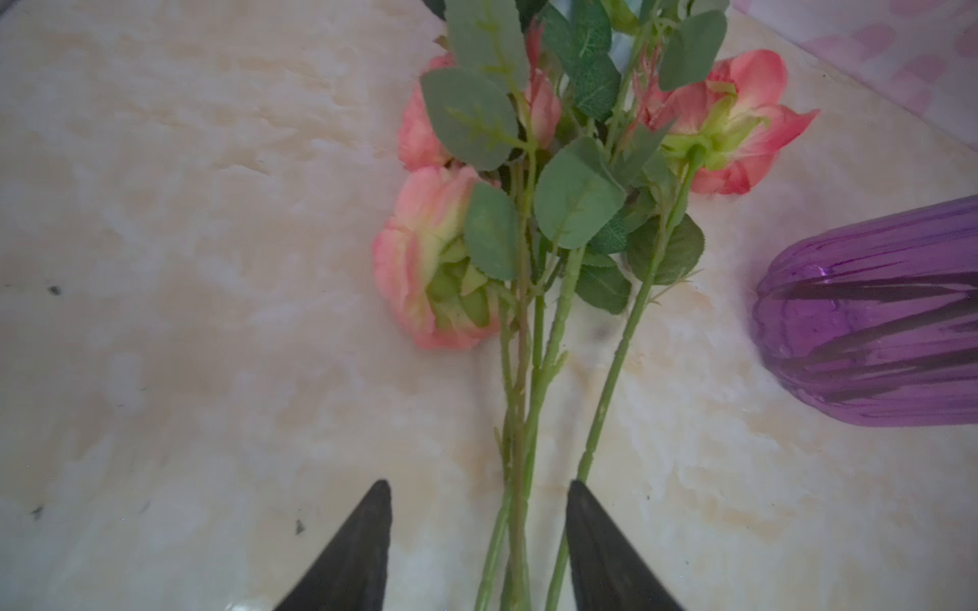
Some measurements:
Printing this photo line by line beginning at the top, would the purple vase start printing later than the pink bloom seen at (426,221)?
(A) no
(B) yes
B
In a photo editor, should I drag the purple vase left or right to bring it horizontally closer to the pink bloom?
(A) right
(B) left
B
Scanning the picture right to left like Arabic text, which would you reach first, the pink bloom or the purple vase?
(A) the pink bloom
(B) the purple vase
B
